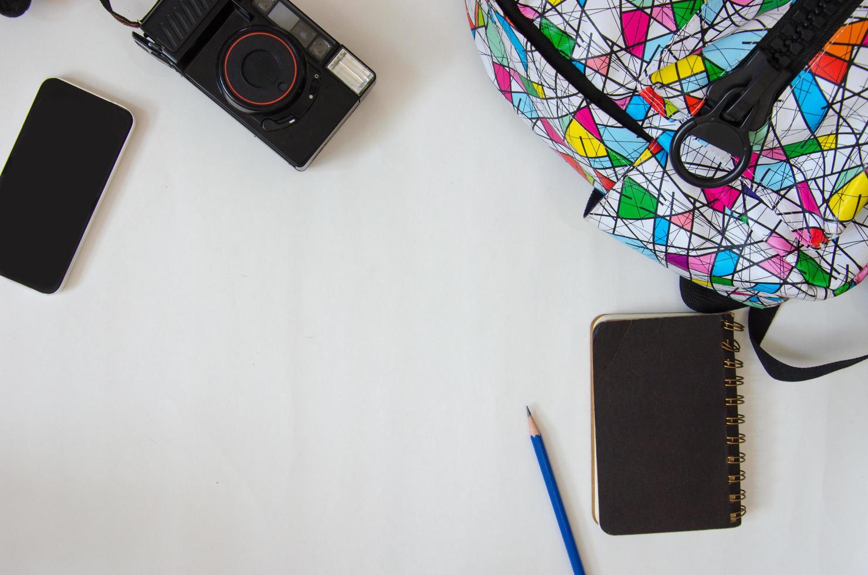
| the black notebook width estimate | 11 centimeters |
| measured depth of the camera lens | 47 centimeters |
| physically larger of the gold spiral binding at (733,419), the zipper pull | the gold spiral binding |
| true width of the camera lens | 5 centimeters |
